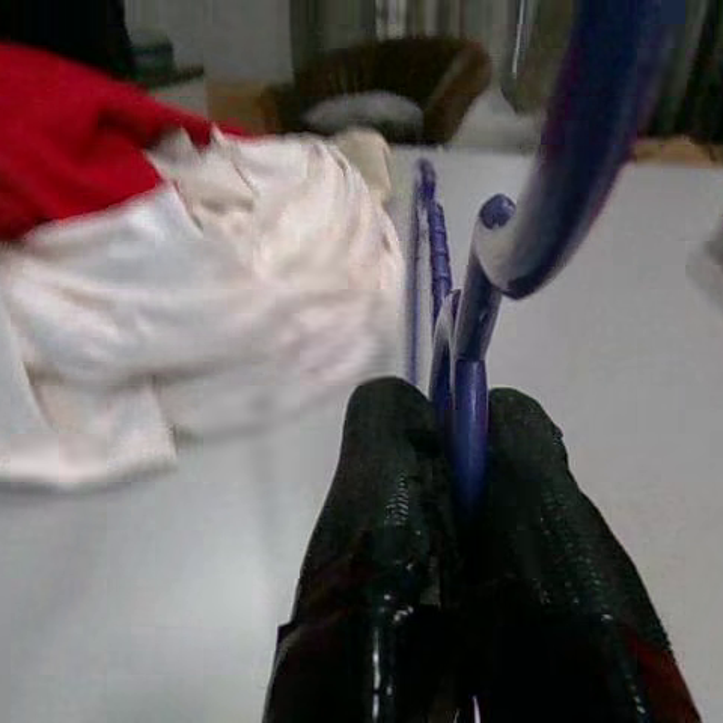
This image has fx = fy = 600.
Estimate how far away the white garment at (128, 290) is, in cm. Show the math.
Real span ≈ 11.0 cm
Edge pixels: (92, 214), (196, 433)
Span in the image = √((196 - 92)² + (433 - 214)²) = 242 px
Depth = focal length · real span / span in the image = 600 · 11.0 / 242 = 27.3 cm
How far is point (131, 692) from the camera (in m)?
0.164
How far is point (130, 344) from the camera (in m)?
0.246
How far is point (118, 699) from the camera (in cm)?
16.3
